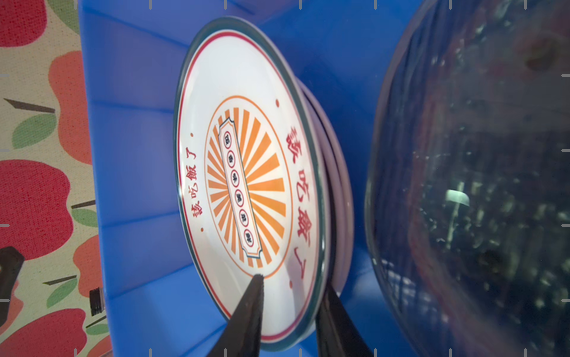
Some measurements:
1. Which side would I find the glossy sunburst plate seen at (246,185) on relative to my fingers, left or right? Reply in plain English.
Relative to the end effector, the glossy sunburst plate seen at (246,185) falls on the left.
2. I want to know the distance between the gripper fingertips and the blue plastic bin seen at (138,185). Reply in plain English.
The blue plastic bin seen at (138,185) lies roughly 6.6 inches from the fingertips.
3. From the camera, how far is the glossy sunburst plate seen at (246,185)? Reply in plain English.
The glossy sunburst plate seen at (246,185) has a depth from the camera of 5.2 inches.
